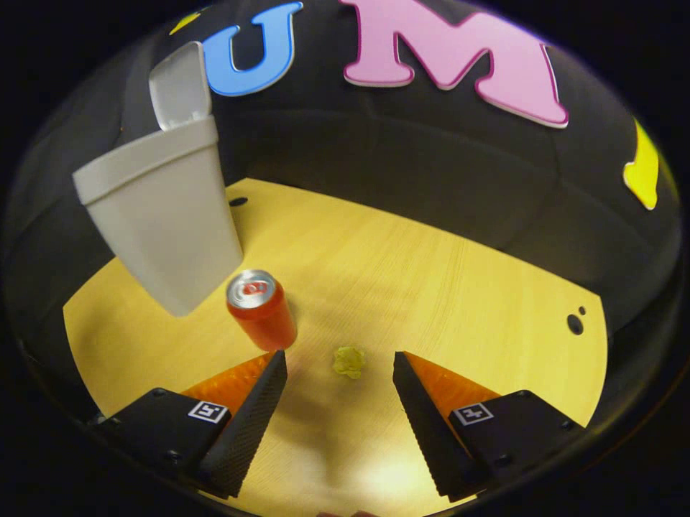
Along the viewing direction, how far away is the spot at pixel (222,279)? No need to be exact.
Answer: 34 centimeters.
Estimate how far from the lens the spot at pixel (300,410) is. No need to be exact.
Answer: 20 centimeters.
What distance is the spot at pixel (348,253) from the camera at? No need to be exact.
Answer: 42 centimeters.
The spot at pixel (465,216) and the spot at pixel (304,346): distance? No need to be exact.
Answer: 42 centimeters.
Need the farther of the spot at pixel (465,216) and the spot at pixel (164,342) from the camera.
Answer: The spot at pixel (465,216).
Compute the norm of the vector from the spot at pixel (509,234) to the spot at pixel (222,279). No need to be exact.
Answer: 57 centimeters.
